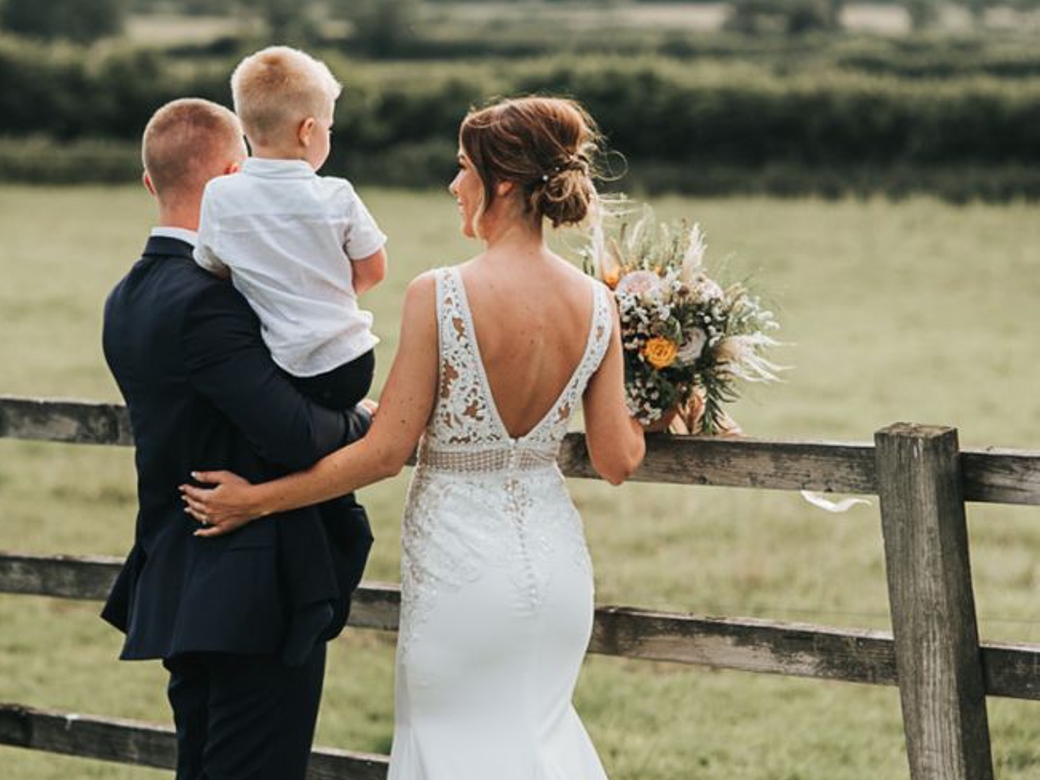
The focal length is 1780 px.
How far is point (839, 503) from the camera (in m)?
4.461
